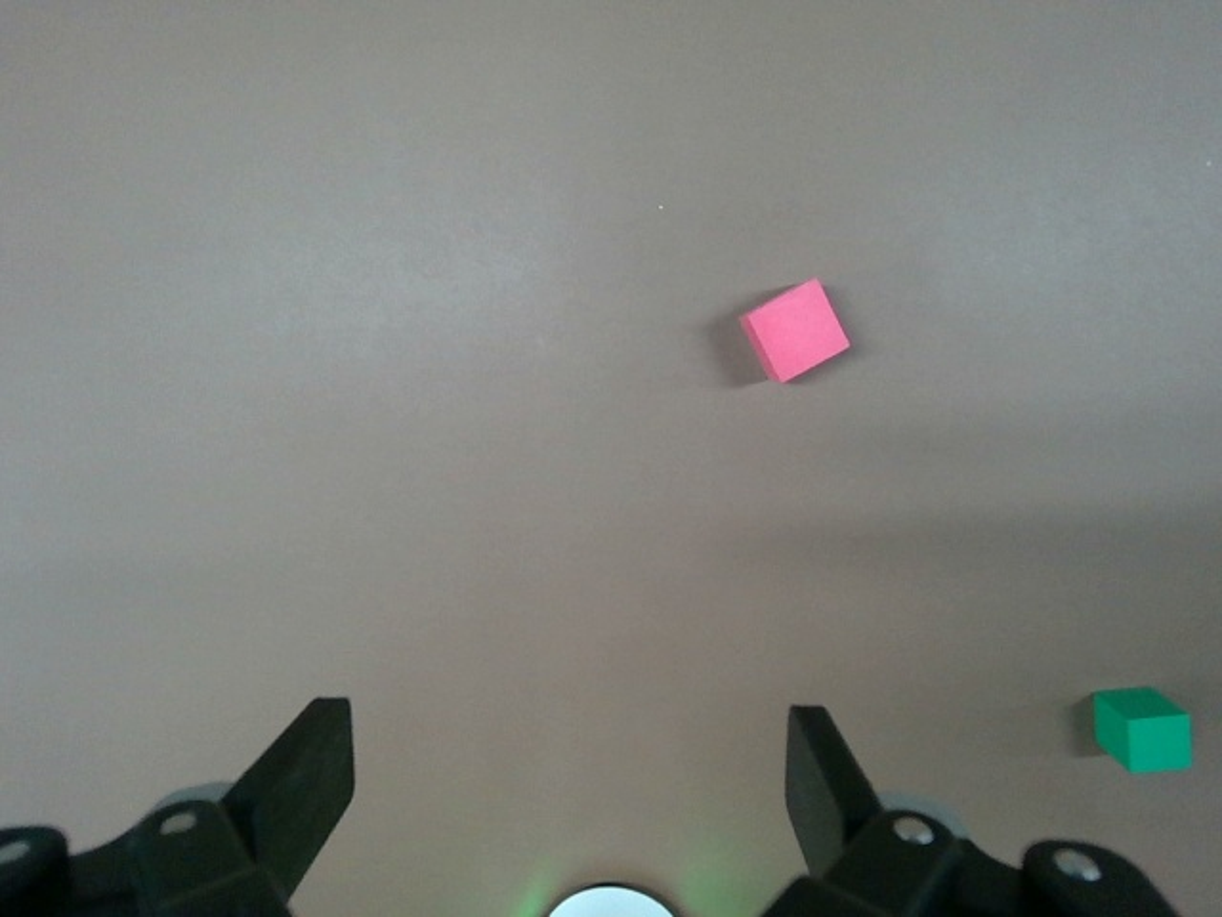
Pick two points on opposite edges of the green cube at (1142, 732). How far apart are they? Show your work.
Real size ~ 7.1 cm
Edge pixels: (1142, 688), (1142, 772)
Apparent size = 772 - 688 = 84 px
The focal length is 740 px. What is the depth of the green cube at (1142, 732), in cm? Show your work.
Depth = focal length * real size / apparent size = 740 * 7.1 / 84 = 62.5 cm
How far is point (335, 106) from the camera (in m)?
0.609
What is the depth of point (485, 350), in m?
0.637
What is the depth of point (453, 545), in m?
0.669
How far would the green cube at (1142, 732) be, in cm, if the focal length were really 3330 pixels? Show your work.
Depth = focal length * real size / apparent size = 3330 * 7.1 / 84 = 281.5 cm
